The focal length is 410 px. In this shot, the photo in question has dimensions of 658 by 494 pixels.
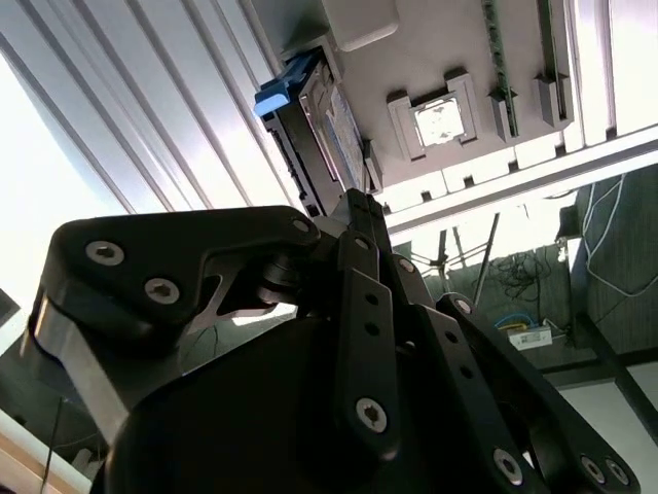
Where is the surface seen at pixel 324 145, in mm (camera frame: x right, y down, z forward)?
(-2, -50, 207)

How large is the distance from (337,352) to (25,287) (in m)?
0.543

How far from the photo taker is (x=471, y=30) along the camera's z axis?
298 millimetres

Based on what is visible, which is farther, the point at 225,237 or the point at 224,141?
the point at 224,141

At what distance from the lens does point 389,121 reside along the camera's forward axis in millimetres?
337

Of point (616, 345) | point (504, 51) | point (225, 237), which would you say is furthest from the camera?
point (616, 345)

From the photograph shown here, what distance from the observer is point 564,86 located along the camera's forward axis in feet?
0.969

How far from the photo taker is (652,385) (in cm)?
153.1

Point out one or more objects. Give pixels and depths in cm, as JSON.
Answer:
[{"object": "disk", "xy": [309, 124], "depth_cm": 19.7}]

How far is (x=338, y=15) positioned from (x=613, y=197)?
140.7 cm

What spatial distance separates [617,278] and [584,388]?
0.507 meters

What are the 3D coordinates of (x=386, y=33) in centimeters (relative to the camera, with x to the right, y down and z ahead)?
(2.6, -9.6, 18.3)

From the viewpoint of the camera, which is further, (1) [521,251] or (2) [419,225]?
(1) [521,251]

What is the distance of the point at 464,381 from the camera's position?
0.080 metres

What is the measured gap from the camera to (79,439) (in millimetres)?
1869

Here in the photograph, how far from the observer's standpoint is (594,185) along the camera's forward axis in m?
1.244

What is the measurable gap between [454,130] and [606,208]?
4.075ft

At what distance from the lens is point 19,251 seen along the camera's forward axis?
45.0cm
